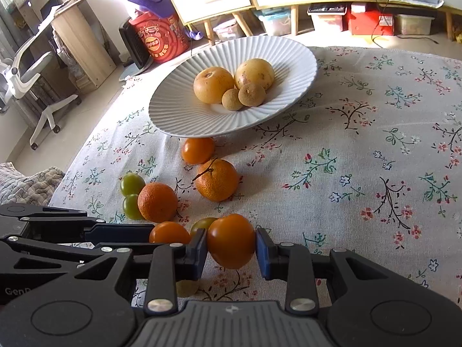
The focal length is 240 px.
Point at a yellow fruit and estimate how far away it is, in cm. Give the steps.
Position in the image: (212, 81)
Endpoints: (199, 100), (225, 69)
Span in pixels = √((225 - 199)² + (100 - 69)²) = 40 px
Actual span ≈ 4.8 cm
Distance = focal length · actual span / span in pixels = 240 · 4.8 / 40 = 28.8 cm
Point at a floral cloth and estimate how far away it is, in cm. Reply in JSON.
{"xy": [378, 165], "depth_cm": 18.0}
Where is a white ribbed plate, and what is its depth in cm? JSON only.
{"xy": [177, 113], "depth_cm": 27.7}
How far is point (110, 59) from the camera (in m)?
1.59
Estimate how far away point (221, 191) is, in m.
0.20
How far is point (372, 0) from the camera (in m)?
0.69
